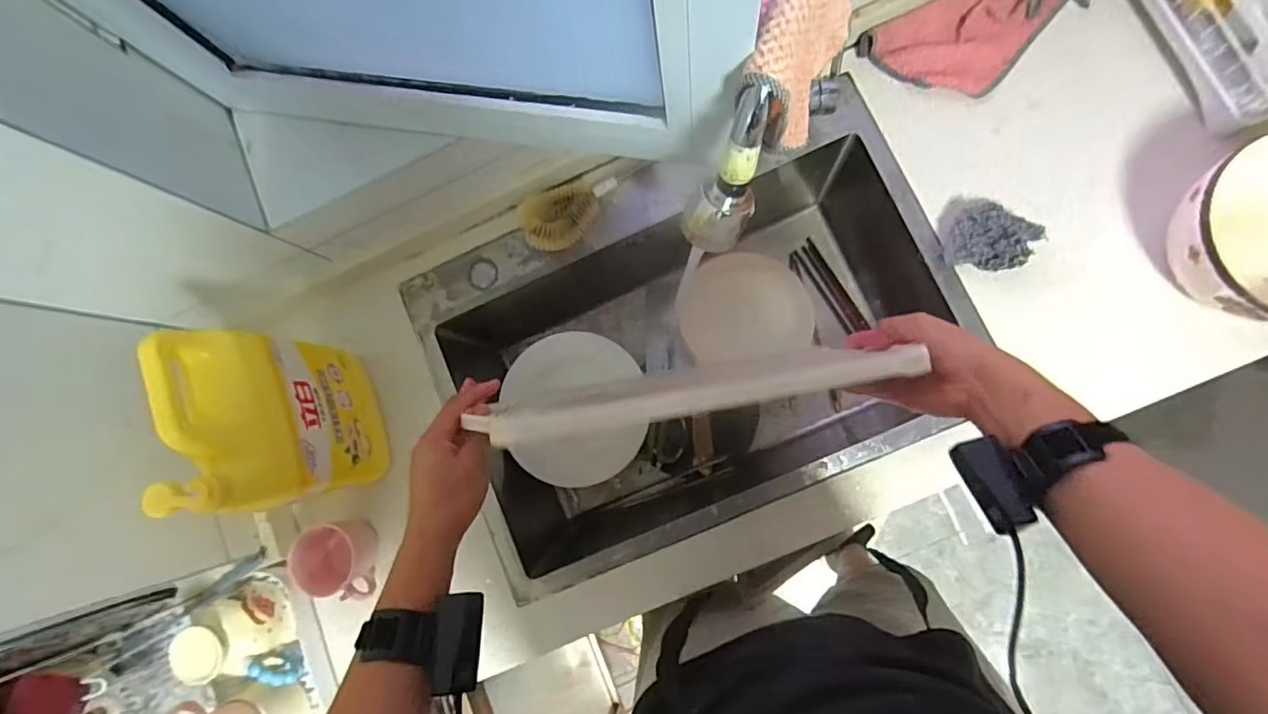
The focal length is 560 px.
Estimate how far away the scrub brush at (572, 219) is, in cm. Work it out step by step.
Edge pixels: (517, 220), (617, 185)
Actual span across the line of sight ~ 13.3 cm
Apparent span = sqrt((617 - 517)**2 + (220 - 185)**2) = 106 px
Distance = focal length * actual span / apparent span = 560 * 13.3 / 106 = 70.3 cm
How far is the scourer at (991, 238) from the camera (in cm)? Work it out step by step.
Edge pixels: (937, 223), (1045, 238)
Actual span across the line of sight ~ 12.6 cm
Apparent span = sqrt((1045 - 937)**2 + (238 - 223)**2) = 109 px
Distance = focal length * actual span / apparent span = 560 * 12.6 / 109 = 64.7 cm
